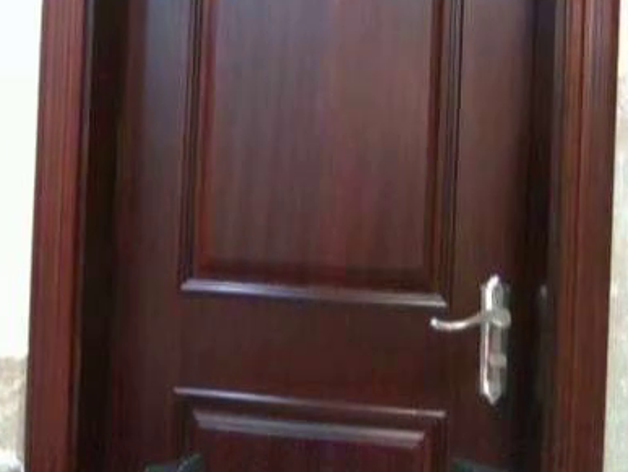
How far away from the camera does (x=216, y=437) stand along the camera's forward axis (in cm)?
85.7

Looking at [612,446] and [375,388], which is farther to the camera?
[375,388]

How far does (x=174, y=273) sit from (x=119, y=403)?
192 millimetres

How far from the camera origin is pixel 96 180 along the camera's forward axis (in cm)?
83.5

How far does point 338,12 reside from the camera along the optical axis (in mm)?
895

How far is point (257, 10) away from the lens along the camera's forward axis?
905 millimetres

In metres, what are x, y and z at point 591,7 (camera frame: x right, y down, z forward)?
(0.382, -0.234, 0.747)

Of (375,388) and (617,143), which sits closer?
(617,143)

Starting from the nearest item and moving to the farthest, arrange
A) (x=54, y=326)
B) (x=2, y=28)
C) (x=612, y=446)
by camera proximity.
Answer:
(x=612, y=446)
(x=54, y=326)
(x=2, y=28)

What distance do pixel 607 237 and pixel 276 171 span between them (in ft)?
1.620

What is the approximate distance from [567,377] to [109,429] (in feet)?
2.339

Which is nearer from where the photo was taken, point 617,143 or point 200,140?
point 617,143

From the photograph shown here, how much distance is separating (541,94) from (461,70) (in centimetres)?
12.4

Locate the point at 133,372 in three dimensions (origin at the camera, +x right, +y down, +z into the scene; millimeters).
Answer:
(-303, 173, 875)

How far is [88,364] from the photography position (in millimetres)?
812

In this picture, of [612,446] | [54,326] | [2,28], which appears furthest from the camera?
[2,28]

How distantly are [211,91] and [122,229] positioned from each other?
0.232 metres

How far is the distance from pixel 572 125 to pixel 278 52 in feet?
1.503

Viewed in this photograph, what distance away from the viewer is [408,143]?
0.869 metres

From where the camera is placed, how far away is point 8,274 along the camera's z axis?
80.8cm

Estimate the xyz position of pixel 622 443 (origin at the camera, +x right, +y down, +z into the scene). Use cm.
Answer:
(42.3, 21.3, 70.6)

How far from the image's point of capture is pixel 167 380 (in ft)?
2.854

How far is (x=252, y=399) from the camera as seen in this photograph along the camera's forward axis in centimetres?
85.7
